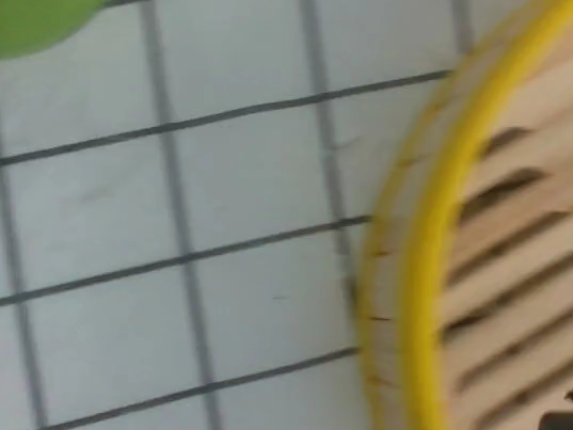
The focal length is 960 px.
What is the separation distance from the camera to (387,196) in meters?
0.281

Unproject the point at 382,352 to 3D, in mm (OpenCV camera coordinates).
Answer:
(25, 36, 252)

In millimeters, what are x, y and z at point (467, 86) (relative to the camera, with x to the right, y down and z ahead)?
(47, -33, 252)

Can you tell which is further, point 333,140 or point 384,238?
point 333,140

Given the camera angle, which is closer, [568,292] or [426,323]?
[426,323]

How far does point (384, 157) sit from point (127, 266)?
0.085 meters

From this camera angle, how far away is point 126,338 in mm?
282

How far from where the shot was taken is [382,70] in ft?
0.975

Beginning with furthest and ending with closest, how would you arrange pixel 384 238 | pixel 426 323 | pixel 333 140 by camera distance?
pixel 333 140, pixel 384 238, pixel 426 323

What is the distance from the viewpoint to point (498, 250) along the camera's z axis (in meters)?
0.280

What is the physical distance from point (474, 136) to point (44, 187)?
4.96 inches

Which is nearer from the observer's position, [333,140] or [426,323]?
[426,323]

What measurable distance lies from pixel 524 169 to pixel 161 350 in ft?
0.392

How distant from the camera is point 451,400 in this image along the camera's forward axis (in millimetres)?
270

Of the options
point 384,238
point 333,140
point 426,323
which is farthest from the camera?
point 333,140

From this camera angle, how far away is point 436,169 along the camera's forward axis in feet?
0.758

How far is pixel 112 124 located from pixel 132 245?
3.6 centimetres

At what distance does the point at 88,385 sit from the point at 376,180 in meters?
0.106

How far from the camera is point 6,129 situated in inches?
11.01

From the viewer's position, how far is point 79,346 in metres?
0.280

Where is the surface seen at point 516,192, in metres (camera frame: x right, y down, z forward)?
(0.067, -0.007, 0.281)

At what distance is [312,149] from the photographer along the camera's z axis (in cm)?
29.3
